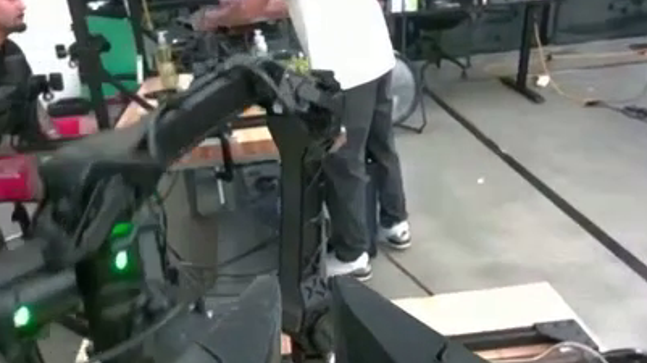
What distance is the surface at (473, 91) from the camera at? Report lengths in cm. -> 475.1
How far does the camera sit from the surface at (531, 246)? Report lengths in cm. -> 253.1
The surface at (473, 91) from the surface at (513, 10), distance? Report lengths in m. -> 0.841
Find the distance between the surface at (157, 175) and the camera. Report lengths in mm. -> 411
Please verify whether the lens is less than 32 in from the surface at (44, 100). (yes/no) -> No.
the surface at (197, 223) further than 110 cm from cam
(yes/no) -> Yes.
